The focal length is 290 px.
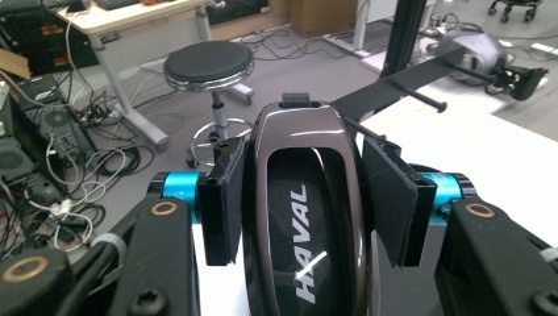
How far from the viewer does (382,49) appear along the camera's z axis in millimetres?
2206

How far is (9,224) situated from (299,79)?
1.628 m

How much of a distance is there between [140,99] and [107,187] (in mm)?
733

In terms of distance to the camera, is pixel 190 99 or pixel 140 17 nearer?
pixel 140 17

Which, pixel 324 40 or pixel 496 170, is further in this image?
pixel 324 40

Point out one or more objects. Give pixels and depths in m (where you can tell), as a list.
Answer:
- glossy dark car key fob (305,231): 0.094 m
- bar (400,82)

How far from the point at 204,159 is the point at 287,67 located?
105.1 cm

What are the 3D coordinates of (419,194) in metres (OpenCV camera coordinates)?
(0.036, 0.009, 0.072)

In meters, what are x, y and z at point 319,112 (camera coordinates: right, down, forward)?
(0.015, -0.017, 0.110)

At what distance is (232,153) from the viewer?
0.309ft

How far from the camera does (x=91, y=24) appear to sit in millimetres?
946

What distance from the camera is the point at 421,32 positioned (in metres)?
2.332

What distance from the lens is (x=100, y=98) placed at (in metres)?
1.718

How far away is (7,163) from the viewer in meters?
1.033

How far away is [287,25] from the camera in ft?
8.779

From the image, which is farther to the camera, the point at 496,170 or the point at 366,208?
the point at 496,170

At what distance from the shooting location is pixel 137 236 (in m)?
0.060

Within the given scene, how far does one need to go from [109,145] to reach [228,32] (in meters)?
1.458
